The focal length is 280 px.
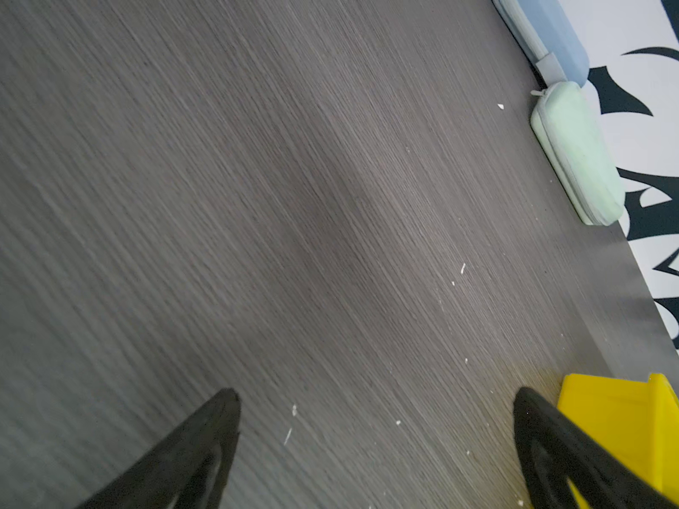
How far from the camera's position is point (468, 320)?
218mm

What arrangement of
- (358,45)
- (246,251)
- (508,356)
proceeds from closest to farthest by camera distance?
(246,251) → (358,45) → (508,356)

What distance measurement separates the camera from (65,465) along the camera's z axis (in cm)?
10.8

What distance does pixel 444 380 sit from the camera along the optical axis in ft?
0.641

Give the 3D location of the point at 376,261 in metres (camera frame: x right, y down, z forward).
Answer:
(0.025, 0.004, 0.185)

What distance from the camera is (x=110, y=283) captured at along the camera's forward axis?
4.81 inches

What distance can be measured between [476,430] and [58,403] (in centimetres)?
23.1

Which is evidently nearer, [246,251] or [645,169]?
[246,251]

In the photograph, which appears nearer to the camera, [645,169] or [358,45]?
[358,45]

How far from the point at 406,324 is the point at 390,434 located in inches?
2.42

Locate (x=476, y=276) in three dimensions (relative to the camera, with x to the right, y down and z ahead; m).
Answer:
(0.117, 0.018, 0.231)

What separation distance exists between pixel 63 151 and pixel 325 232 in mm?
116

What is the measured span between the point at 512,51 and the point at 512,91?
6.3cm

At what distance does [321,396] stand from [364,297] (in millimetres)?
57

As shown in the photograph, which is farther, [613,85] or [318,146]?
[613,85]

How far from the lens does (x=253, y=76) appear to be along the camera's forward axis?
16.8cm

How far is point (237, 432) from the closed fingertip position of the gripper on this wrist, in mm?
44

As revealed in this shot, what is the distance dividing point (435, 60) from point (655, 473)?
0.343 meters

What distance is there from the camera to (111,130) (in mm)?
132

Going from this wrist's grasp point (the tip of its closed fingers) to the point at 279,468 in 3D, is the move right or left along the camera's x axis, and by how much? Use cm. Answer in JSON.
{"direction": "left", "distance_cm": 3.6}

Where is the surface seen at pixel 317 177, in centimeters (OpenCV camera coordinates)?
(-1.3, -4.4, 17.6)

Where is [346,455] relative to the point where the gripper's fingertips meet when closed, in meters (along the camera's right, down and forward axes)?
(-0.004, 0.052, 0.059)

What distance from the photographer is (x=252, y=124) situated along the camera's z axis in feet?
0.533

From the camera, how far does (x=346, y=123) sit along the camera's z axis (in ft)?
0.638

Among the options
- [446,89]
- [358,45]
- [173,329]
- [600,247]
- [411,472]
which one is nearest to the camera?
[173,329]

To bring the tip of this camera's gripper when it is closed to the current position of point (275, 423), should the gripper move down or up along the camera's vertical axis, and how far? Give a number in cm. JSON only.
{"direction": "down", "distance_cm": 2.7}

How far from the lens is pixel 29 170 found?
117mm
